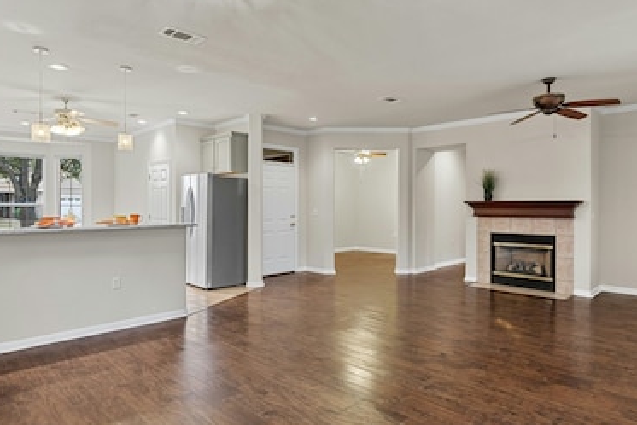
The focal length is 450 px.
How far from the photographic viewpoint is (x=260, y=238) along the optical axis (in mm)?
6820

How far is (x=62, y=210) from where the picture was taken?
9114mm

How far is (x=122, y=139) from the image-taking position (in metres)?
5.13

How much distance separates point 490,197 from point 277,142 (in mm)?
3728

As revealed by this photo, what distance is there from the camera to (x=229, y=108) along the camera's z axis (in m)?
6.49

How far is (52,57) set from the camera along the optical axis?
14.2 feet

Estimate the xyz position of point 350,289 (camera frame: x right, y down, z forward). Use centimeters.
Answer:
(50, 114, 666)

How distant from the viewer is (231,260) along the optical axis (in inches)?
271

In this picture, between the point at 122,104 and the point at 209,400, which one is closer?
the point at 209,400

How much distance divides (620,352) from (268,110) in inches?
201

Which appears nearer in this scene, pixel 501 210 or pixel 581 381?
pixel 581 381

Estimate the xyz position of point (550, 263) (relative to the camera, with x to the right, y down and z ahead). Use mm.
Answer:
(3325, 726, 6267)

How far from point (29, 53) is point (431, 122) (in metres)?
5.68

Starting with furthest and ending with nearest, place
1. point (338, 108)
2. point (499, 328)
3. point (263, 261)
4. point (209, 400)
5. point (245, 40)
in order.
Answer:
point (263, 261) > point (338, 108) > point (499, 328) > point (245, 40) > point (209, 400)

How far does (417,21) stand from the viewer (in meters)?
3.32

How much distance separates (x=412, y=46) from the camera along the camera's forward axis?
3.86 m

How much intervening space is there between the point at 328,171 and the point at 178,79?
3.78 metres

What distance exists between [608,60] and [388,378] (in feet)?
11.8

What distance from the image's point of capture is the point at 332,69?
4.54 metres

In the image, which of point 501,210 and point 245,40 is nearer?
point 245,40

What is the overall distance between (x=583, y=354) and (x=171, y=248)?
13.6 feet

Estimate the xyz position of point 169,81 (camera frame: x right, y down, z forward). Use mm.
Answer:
(-1692, -1511, 5133)

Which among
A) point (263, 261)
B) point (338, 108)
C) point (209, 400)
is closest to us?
point (209, 400)
